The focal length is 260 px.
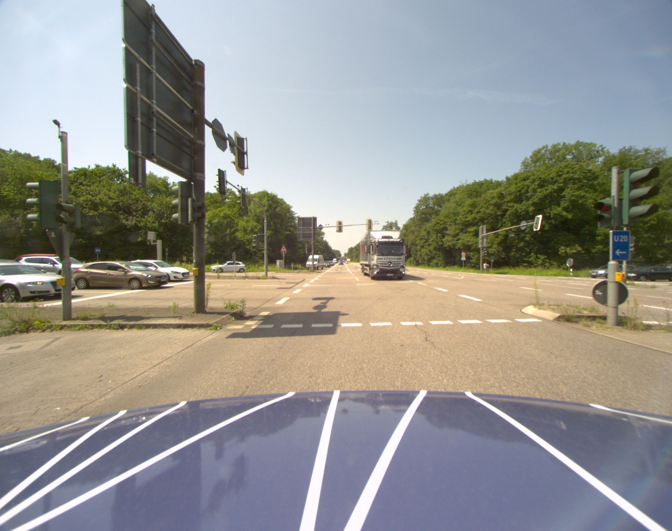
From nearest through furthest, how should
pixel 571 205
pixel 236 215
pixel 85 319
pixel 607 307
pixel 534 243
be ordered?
pixel 607 307 < pixel 85 319 < pixel 571 205 < pixel 534 243 < pixel 236 215

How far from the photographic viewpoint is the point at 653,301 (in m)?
10.5

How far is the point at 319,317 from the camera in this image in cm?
741

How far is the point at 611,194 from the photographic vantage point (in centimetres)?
3558

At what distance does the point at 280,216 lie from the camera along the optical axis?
4572 centimetres

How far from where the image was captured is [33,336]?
5.69 meters

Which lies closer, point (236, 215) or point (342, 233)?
point (342, 233)

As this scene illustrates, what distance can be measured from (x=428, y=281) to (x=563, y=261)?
32.7 meters

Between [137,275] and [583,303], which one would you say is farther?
[137,275]

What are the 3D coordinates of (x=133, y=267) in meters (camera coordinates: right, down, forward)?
(-11.00, 0.11, 13.98)

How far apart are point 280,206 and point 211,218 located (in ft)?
42.8

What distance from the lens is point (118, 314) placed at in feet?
24.4

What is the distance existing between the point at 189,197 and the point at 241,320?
141 inches

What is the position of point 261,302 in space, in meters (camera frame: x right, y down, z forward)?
(-2.96, 1.46, 10.25)

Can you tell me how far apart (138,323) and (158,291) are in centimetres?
835

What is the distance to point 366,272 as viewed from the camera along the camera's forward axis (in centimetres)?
2441

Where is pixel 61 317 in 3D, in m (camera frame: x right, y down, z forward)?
(-7.30, 1.39, 6.85)

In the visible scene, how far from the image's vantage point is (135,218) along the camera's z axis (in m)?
34.2

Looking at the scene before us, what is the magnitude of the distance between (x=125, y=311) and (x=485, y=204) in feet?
160

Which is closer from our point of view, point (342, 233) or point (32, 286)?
point (32, 286)

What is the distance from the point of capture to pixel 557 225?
127 ft

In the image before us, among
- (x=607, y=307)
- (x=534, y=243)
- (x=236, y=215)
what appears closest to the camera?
(x=607, y=307)

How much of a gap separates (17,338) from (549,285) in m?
23.7
